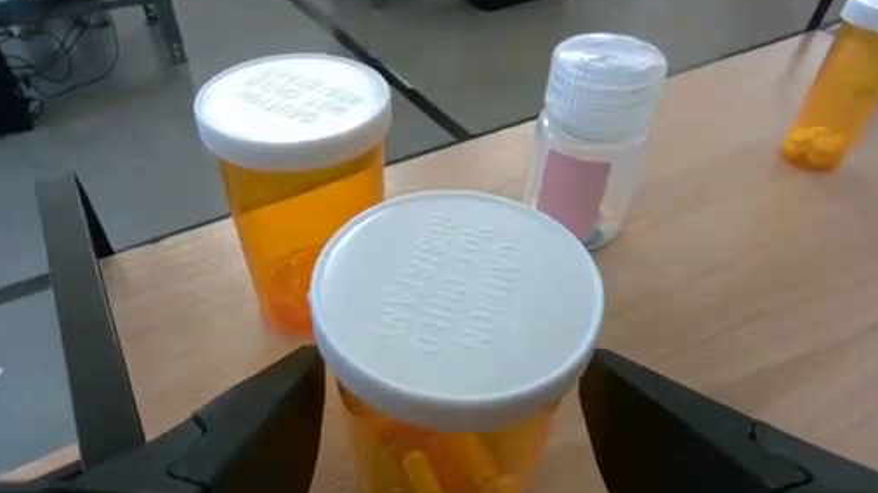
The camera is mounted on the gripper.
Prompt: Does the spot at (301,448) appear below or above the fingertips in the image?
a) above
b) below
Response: b

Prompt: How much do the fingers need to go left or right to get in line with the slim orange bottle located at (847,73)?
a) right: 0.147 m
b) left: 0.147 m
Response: a

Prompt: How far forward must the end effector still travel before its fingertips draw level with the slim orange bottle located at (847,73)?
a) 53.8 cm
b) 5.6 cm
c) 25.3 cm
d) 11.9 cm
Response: d

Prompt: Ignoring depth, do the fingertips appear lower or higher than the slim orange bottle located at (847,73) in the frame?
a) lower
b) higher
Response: a

